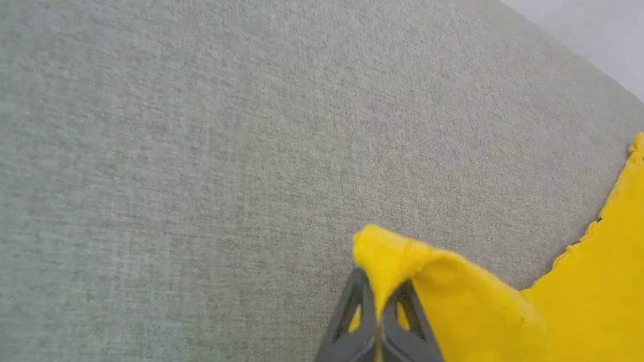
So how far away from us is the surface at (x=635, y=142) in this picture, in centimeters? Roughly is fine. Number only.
34
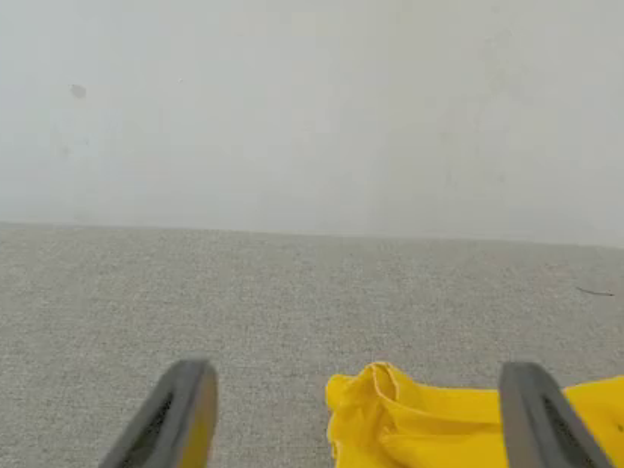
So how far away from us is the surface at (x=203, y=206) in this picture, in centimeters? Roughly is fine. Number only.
60
